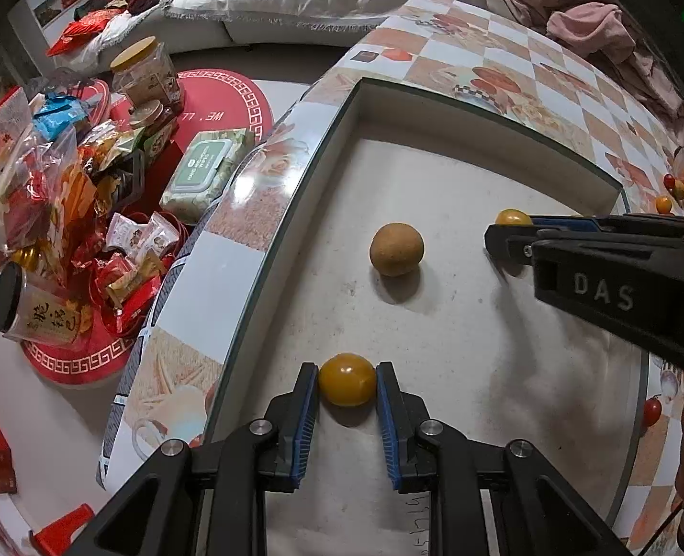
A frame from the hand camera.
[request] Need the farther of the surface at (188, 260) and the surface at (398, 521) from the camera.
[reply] surface at (188, 260)
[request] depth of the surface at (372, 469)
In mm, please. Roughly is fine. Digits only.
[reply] 110
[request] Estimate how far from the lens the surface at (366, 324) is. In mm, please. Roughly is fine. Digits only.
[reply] 135
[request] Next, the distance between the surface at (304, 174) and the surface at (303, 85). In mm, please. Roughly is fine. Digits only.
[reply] 1152
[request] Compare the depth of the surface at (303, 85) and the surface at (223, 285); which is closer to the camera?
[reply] surface at (223, 285)
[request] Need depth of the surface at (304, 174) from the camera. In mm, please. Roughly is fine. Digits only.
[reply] 127
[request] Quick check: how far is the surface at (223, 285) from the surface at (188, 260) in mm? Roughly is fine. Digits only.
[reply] 31
